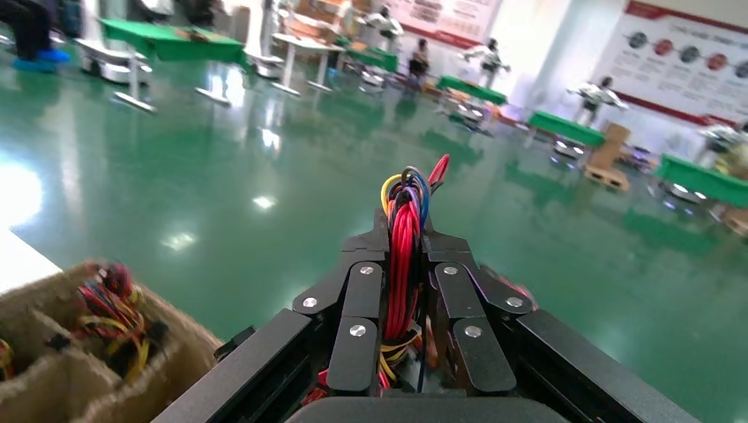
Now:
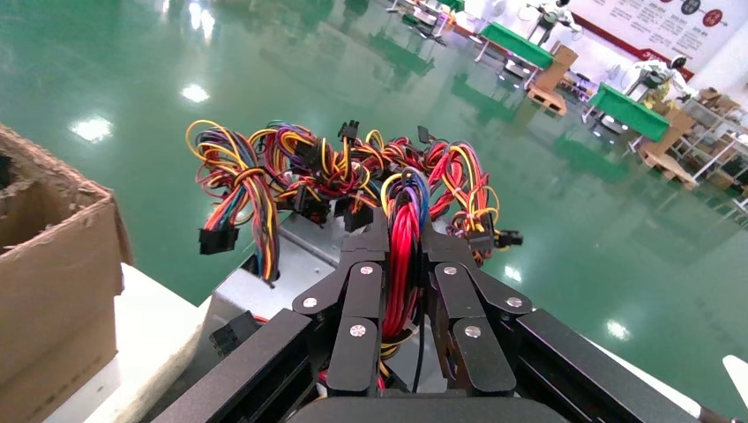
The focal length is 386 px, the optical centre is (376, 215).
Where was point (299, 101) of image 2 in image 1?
[359, 203]
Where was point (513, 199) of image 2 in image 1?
[588, 280]
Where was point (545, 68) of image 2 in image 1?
[598, 146]
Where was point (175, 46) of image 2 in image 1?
[252, 165]
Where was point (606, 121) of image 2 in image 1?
[678, 191]
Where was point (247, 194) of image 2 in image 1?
hidden
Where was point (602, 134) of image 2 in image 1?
[676, 205]
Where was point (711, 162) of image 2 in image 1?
out of view
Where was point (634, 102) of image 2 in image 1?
[705, 170]
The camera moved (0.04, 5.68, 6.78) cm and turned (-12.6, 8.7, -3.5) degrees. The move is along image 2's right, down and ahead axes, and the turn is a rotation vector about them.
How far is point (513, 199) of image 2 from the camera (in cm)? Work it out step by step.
Match in image 1: (588, 280)
Lens distortion: small
Without the rotation = (588, 280) rotated by (12.6, -8.7, 3.5) degrees = (513, 203)
Parallax in y = 203 − 199 = 4 px, too small to triangulate
Depth by eye ≈ 272.4 cm
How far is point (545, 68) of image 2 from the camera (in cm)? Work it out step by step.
Match in image 1: (598, 146)
Lens distortion: small
Without the rotation = (598, 146) rotated by (12.6, -8.7, 3.5) degrees = (542, 74)
Parallax in y = 74 − 68 = 6 px, too small to triangulate
Depth by eye ≈ 504.9 cm
